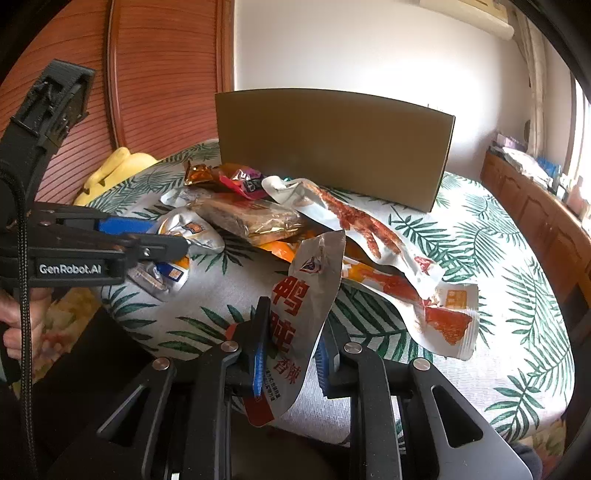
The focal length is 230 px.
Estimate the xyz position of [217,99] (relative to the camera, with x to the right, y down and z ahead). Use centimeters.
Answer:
(-9.9, -20.1, 25.7)

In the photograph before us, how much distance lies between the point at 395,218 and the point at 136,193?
0.35 metres

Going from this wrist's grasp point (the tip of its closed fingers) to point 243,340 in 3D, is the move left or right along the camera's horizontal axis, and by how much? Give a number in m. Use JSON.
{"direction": "left", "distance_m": 0.019}

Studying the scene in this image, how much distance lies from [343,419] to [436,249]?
6.74 inches

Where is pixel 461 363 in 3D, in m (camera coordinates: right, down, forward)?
(0.107, 0.074, 0.097)

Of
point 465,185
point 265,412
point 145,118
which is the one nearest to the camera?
point 265,412

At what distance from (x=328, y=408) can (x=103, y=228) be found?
0.641 ft

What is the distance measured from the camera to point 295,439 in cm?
8.7

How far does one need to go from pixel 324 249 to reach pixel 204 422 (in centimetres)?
7.9

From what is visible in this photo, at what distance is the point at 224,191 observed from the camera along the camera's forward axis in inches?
8.27

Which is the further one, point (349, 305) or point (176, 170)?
point (176, 170)

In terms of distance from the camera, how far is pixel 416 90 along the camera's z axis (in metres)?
1.38

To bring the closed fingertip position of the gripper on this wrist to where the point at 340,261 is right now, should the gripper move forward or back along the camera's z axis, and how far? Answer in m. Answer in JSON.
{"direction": "back", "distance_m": 0.040}

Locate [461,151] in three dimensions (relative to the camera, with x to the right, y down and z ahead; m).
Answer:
(1.565, -0.849, 1.499)

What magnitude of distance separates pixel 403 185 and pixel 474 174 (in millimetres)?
2171

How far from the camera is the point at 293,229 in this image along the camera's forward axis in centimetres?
16.7

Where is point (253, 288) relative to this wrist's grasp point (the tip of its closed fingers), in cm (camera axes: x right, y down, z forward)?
(-2.6, -0.7, 2.1)

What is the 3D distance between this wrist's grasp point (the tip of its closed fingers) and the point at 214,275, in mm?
64

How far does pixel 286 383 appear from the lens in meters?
0.08

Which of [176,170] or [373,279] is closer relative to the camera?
[373,279]

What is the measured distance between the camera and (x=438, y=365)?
0.326ft

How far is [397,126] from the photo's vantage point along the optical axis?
19.9cm

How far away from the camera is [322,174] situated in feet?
0.90

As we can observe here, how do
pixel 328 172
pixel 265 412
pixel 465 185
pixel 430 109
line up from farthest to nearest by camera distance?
pixel 465 185, pixel 328 172, pixel 430 109, pixel 265 412

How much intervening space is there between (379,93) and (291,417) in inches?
84.35

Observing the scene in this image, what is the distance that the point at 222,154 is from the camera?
1.031 ft
